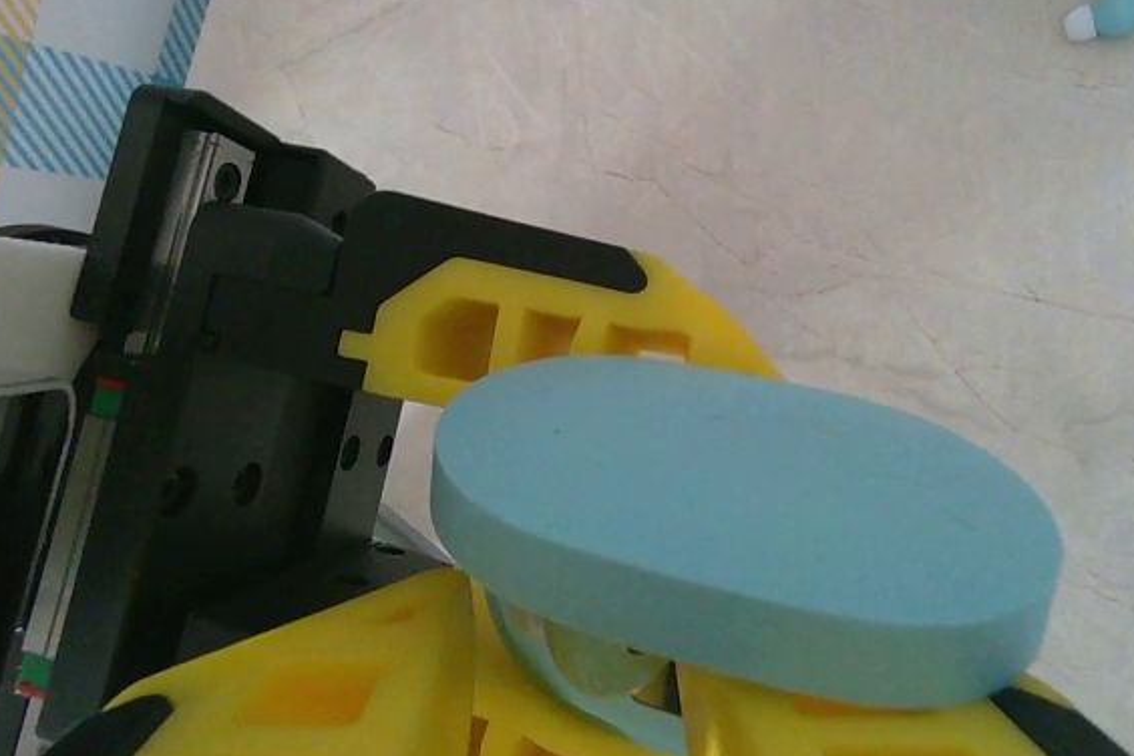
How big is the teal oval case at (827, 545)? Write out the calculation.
True size ~ 5.4 cm
Edges: (436, 452), (1050, 598)
Apparent size = sqrt((1050 - 436)**2 + (598 - 452)**2) = 631 px
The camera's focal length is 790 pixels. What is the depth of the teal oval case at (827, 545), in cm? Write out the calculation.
Depth = focal length * true size / apparent size = 790 * 5.4 / 631 = 6.8 cm
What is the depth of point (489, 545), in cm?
6.8
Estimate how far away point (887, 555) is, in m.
0.07
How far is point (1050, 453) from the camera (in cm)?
29.6
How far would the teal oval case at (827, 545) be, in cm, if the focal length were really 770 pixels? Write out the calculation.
Depth = focal length * true size / apparent size = 770 * 5.4 / 631 = 6.6 cm
